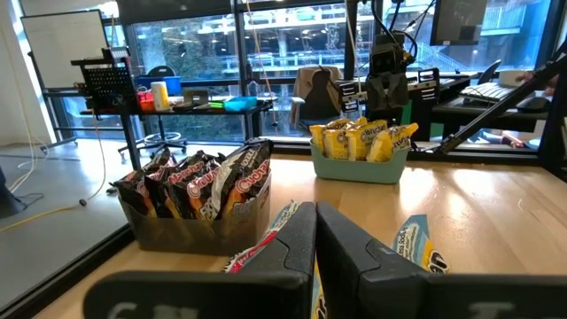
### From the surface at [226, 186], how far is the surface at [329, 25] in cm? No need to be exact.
334 cm

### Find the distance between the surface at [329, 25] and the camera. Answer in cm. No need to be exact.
325 cm

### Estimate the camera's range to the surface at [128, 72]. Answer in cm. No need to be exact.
214 cm

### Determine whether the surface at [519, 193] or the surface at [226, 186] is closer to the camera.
The surface at [226, 186]

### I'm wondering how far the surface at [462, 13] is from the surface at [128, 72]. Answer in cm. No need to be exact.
214 cm

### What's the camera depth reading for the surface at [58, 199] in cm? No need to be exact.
250 cm

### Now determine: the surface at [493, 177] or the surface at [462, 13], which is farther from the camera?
The surface at [462, 13]

